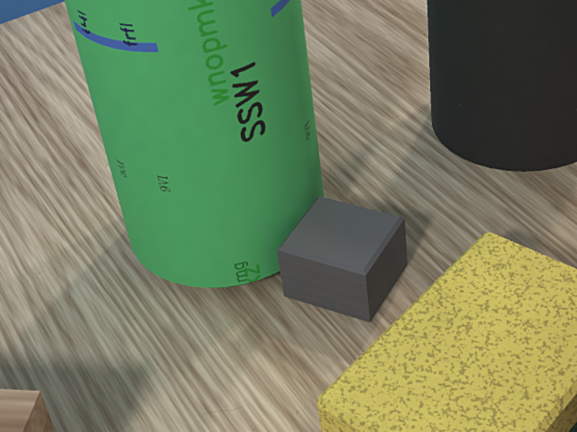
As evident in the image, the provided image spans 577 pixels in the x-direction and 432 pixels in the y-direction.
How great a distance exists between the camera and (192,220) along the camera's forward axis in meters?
0.385

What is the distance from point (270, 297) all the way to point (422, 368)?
0.273 feet

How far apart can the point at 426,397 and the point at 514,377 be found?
27 millimetres

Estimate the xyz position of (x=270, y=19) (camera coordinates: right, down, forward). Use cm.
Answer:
(-0.5, -6.1, 34.9)

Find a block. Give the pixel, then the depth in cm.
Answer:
[343,257], 38.1 cm

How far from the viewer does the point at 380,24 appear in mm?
542

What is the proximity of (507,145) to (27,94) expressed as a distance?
0.754 feet

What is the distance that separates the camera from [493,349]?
1.124ft

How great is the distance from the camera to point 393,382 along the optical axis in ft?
1.105

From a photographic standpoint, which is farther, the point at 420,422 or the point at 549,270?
the point at 549,270

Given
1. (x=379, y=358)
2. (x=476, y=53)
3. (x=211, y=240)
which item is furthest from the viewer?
(x=476, y=53)

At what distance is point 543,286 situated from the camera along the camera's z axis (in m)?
0.361

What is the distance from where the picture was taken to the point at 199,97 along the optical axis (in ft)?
1.154

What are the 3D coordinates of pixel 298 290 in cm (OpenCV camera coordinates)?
(0.4, 2.6, 39.7)

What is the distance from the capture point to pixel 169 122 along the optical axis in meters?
0.358

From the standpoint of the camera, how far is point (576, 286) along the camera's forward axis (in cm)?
35.9

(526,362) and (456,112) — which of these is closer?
(526,362)

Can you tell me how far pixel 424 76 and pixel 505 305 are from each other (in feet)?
0.569
